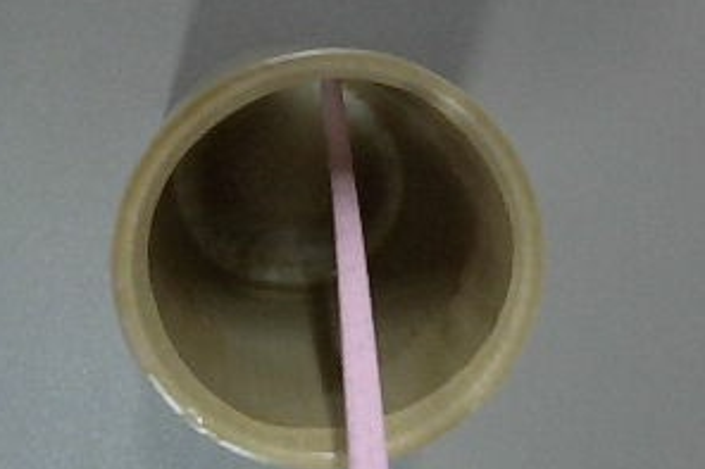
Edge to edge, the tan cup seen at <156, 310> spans eighty-six millimetres.
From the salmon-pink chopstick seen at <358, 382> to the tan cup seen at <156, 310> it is forty-five millimetres.
